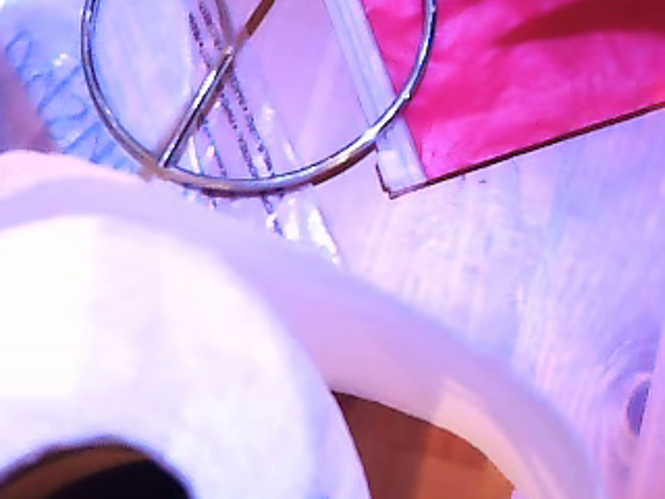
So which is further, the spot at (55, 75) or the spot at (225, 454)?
spot at (55, 75)
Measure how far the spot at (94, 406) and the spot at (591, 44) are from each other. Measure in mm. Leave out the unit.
287
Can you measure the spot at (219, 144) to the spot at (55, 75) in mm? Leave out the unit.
73
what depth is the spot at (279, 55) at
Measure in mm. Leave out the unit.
364
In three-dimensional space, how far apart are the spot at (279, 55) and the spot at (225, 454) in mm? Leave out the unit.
269
